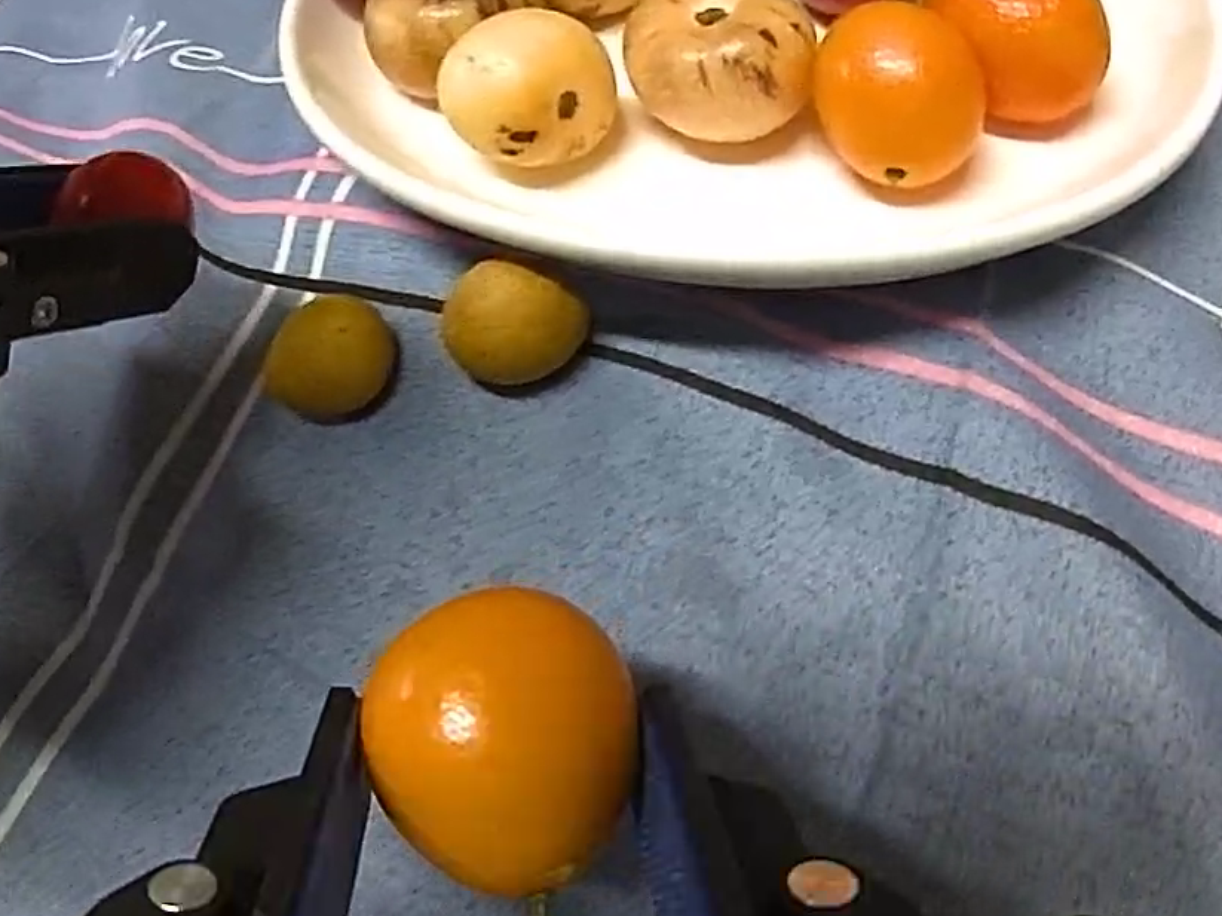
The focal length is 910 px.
I'm about to grab the orange kumquat. How wide is it? Tell me briefly.
Answer:
Maybe 3.7 centimeters.
the depth at the orange kumquat? Tell me briefly.
Answer:
I'd estimate 10.2 centimeters.
